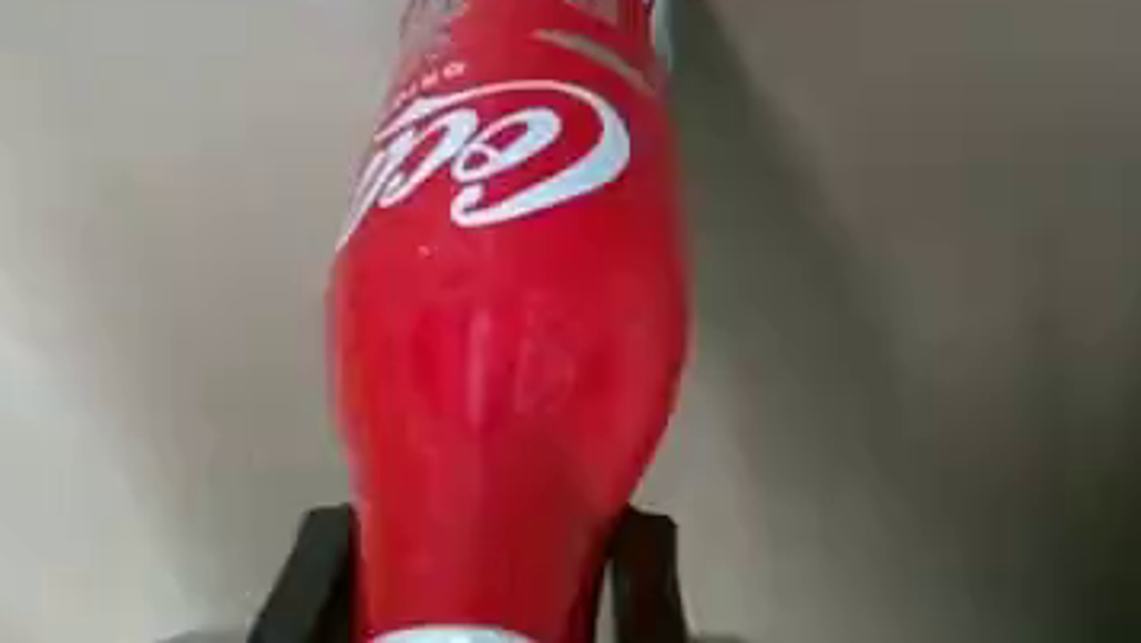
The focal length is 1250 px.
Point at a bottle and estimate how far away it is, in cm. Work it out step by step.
Location: (506, 302)
Endpoints: (334, 386), (673, 396)
Size in the image = √((673 - 334)² + (396 - 386)²) = 339 px
Real size ≈ 4.4 cm
Depth = focal length × real size / size in the image = 1250 × 4.4 / 339 = 16.2 cm
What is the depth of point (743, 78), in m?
0.28
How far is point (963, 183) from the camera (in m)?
0.29
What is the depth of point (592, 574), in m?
0.14
